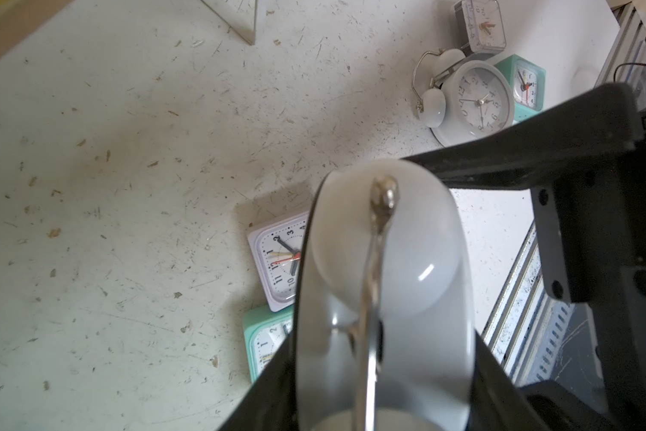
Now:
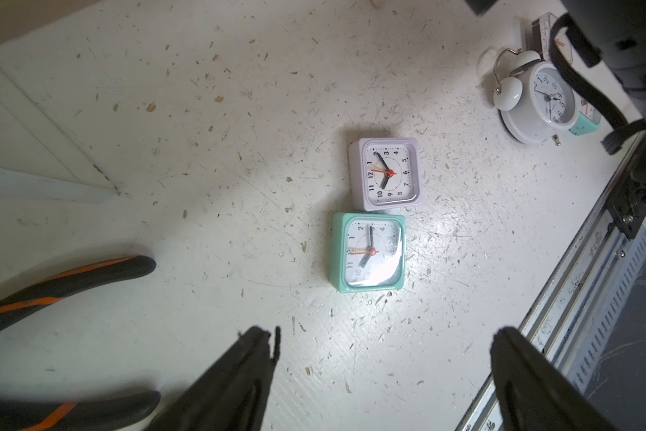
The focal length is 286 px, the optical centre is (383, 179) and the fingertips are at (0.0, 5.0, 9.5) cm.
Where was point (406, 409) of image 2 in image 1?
out of view
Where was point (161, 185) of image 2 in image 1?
[2, 364]
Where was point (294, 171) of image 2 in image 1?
[182, 283]
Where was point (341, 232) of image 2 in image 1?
[247, 346]
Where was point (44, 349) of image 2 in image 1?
out of view
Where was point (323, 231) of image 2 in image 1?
[235, 336]
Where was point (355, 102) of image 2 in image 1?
[245, 173]
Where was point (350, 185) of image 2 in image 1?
[257, 275]
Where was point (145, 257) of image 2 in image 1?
out of view
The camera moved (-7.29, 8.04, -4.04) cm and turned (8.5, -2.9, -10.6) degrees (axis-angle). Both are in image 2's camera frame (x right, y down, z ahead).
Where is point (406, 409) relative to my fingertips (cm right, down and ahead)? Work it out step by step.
In image 1: out of view, so can't triangulate
Estimated depth ≈ 26.1 cm
Right of the camera ≈ 2.1 cm
Down from the camera ≈ 19.7 cm
From the fingertips = (right, down, depth) - fingertips = (2.1, 19.7, 26.1) - (0.0, 5.0, 9.5) = (2.1, 14.7, 16.6) cm
Between the fingers? no
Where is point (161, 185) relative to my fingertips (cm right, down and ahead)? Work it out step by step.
In image 1: (2, 364)
Lens distortion: small
Corrected for the turn = (2, 364) rotated by (-8.5, 2.9, 10.6) degrees = (-23, 337)
Parallax in x = -23 - 161 = -184 px
Pixels from centre = -23 - 383 = -406 px
Depth = (focal length × move right - pixels from centre × move ahead) / parallax = (286 × (-7.29) - (-406) × (-4.04)) / (-184) = (-2084.94 - 1640.24) / (-184) = -3725.18 / (-184) = 20.2 cm
Right of the camera = (x - centre x) × depth / focal length = (161 - 383) × 20.2 / 286 = -15.7 cm
Down from the camera = (y - centre y) × depth / focal length = (185 - 179) × 20.2 / 286 = 0.4 cm
From the fingertips = (right, down, depth) - fingertips = (-15.7, 0.4, 20.2) - (0.0, 5.0, 9.5) = (-15.7, -4.6, 10.7) cm
Between the fingers? no
